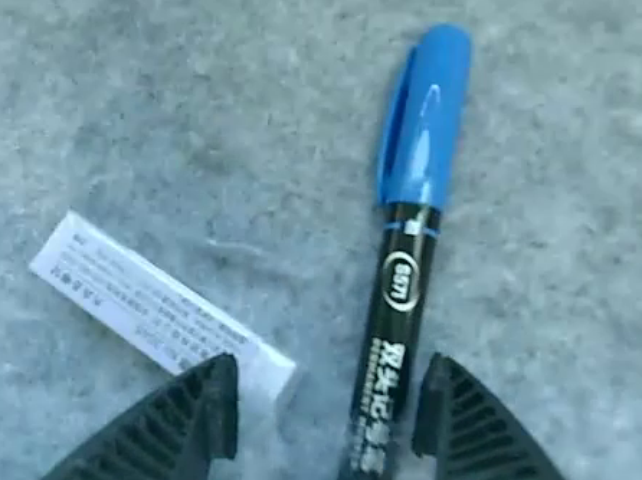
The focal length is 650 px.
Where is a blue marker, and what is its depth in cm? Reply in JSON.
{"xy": [400, 296], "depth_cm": 13.1}
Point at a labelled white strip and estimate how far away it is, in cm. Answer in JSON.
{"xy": [154, 314], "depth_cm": 14.4}
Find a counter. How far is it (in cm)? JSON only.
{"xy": [25, 79], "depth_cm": 16.9}
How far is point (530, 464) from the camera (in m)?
0.095
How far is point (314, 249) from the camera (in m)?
0.142
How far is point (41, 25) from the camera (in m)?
0.172
